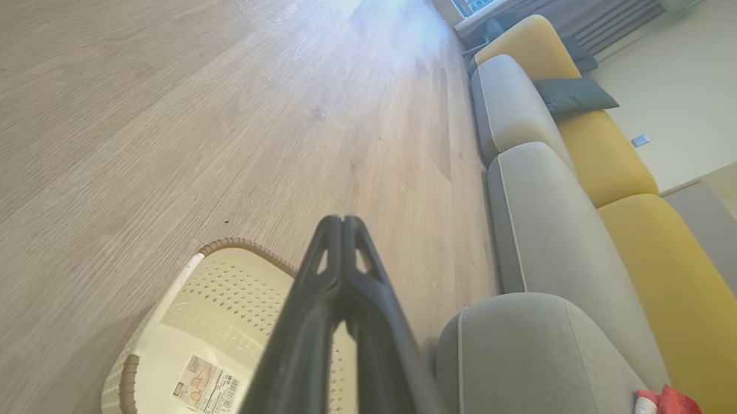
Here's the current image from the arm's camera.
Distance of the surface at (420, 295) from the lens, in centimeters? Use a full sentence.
The estimated depth of the surface at (420, 295) from the camera is 98.7 centimeters.
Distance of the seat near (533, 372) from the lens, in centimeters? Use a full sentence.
The estimated depth of the seat near (533, 372) from the camera is 66.3 centimeters.
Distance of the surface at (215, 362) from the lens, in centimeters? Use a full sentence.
The estimated depth of the surface at (215, 362) from the camera is 49.9 centimeters.
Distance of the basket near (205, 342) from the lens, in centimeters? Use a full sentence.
The estimated depth of the basket near (205, 342) from the camera is 49.9 centimeters.
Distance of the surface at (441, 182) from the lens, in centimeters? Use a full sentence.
The estimated depth of the surface at (441, 182) from the camera is 147.7 centimeters.
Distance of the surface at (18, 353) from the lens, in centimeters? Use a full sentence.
The estimated depth of the surface at (18, 353) from the camera is 35.6 centimeters.
